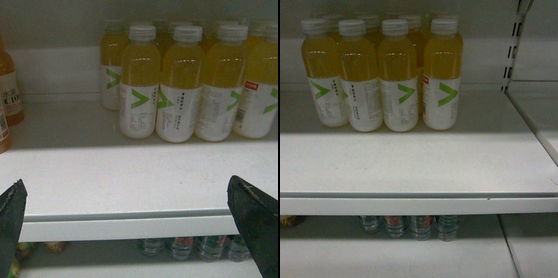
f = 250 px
jaw tips to the shelf lip at (116, 226) forward along the gripper's pointing direction:
13.3 cm.
Fingers up or down in cam image for the shelf lip at (116, 226):
Down.
